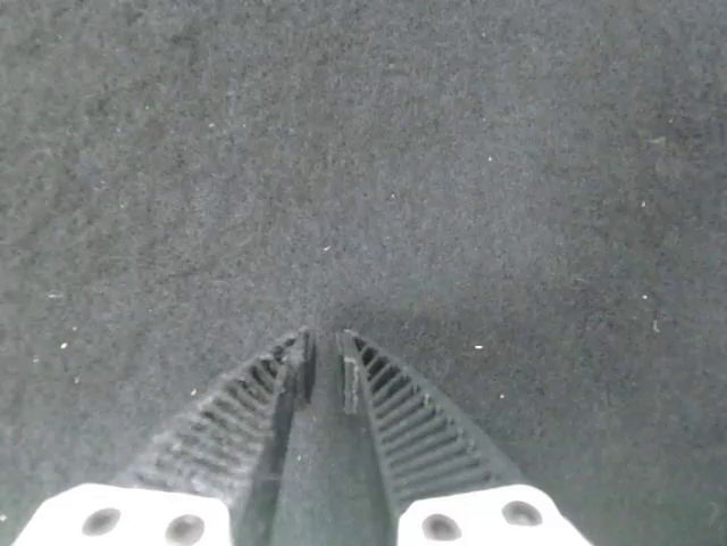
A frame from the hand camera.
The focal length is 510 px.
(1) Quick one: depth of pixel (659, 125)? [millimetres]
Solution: 141 millimetres.
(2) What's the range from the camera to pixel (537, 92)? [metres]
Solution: 0.141 metres.
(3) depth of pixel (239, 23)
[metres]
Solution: 0.140 metres.
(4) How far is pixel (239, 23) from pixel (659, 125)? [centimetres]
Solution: 11.7 centimetres.
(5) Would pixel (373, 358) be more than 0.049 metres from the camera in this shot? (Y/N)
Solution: Y.
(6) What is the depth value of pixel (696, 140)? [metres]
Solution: 0.141 metres.
